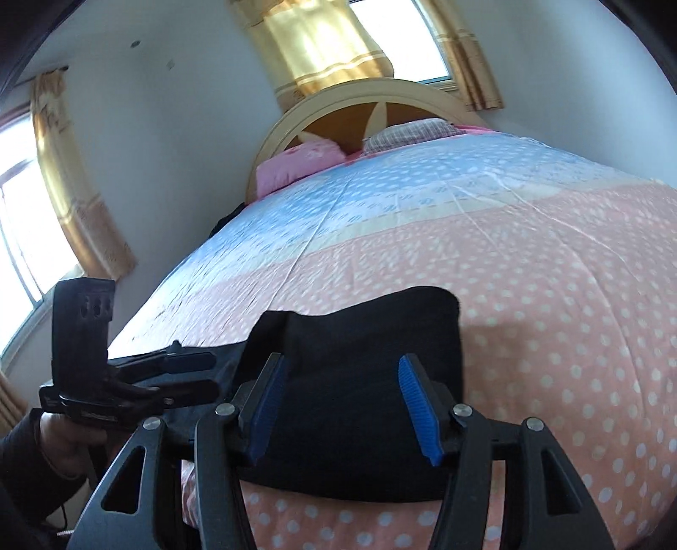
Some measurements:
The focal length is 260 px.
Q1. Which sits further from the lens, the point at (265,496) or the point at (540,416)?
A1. the point at (265,496)

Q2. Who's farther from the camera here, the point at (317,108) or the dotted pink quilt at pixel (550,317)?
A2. the point at (317,108)

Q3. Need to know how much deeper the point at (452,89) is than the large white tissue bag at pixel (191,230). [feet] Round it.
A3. This photo doesn't show any large white tissue bag.

